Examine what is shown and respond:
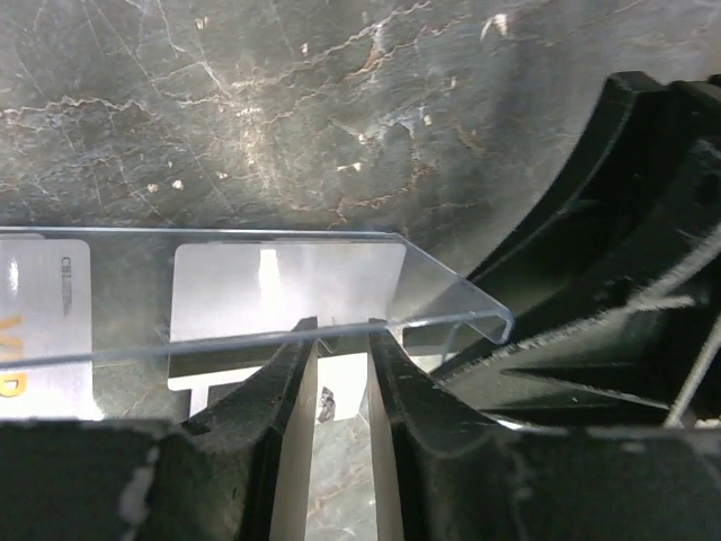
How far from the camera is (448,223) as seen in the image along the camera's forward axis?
0.673 ft

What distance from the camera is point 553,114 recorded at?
20.6 cm

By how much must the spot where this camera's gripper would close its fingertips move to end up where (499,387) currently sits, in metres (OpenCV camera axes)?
(0.053, 0.020, 0.016)

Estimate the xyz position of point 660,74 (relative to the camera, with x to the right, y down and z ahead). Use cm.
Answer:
(13.8, -9.0, 22.7)

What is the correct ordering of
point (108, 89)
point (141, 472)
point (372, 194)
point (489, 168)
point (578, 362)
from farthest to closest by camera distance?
point (489, 168) > point (372, 194) > point (578, 362) > point (108, 89) > point (141, 472)

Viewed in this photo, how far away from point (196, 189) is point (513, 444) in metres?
0.132

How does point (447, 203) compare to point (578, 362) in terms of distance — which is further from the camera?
point (447, 203)

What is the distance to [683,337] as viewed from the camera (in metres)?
0.139

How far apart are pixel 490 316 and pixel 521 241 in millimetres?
33

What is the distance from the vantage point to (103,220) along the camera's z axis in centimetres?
13.8

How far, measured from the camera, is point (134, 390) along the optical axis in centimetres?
16.7

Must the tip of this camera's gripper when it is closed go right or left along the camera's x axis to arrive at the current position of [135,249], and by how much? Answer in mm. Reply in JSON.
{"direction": "left", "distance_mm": 62}

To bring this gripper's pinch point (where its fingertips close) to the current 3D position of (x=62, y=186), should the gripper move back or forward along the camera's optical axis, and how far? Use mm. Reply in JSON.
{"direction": "back", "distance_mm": 19}

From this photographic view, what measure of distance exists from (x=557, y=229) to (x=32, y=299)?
16.5 cm

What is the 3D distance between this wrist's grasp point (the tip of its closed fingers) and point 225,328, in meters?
0.045

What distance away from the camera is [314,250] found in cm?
17.5

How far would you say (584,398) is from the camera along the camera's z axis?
0.167 metres

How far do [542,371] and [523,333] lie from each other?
0.018 m

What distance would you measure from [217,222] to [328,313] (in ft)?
0.172

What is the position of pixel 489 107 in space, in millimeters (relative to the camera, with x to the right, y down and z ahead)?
(49, -62, 188)

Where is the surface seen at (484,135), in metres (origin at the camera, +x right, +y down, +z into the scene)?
(0.049, -0.053, 0.193)

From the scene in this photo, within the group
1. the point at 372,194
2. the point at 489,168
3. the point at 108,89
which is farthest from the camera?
the point at 489,168

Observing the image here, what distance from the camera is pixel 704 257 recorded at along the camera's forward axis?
11.6 cm

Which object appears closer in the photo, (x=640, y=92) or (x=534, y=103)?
(x=640, y=92)

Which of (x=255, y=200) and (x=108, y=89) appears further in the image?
(x=255, y=200)

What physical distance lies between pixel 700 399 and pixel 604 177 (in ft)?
0.248

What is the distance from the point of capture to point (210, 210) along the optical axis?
0.153 metres
